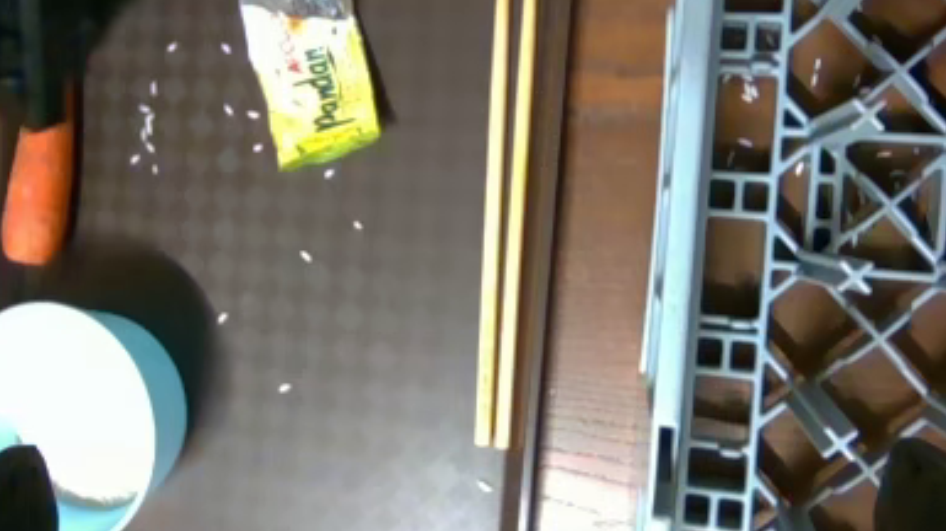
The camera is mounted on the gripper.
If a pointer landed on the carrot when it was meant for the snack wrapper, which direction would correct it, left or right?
right

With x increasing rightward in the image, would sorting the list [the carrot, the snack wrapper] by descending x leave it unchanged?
no

